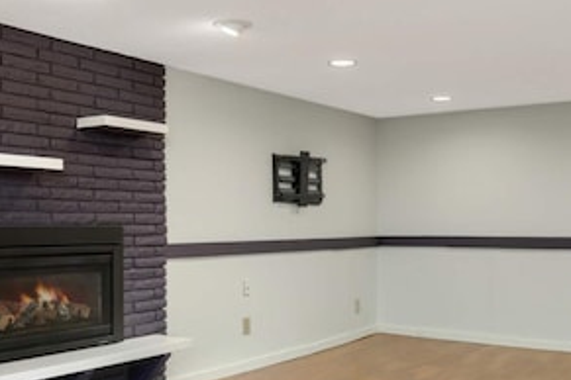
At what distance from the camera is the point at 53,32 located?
13.2ft

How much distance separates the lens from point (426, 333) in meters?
6.95

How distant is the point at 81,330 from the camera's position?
166 inches

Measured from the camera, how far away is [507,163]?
661cm

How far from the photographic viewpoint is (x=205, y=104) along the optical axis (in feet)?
17.1

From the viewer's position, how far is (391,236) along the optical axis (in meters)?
7.27

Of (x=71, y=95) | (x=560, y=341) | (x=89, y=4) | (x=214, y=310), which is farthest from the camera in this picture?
(x=560, y=341)

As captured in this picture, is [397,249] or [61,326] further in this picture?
[397,249]

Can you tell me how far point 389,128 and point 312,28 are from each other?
3.51 metres

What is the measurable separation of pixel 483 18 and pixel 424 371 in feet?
9.14

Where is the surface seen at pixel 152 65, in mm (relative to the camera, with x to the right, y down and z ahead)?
(-855, -794, 4766)

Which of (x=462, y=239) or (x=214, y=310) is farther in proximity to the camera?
(x=462, y=239)

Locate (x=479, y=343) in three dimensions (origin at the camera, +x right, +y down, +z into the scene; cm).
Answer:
(174, 138, 657)

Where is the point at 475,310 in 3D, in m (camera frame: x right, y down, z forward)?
(1.74, 1.10, 6.71)

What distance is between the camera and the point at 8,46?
389 centimetres

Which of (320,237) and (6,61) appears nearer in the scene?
(6,61)

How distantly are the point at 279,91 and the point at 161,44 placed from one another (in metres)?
1.68

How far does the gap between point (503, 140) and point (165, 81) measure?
10.7ft

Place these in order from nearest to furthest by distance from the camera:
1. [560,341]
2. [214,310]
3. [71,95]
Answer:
[71,95], [214,310], [560,341]

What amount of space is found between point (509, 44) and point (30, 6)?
258cm

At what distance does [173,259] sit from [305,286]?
63.4 inches

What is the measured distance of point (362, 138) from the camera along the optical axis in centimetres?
711

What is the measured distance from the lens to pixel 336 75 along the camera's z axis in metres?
5.17
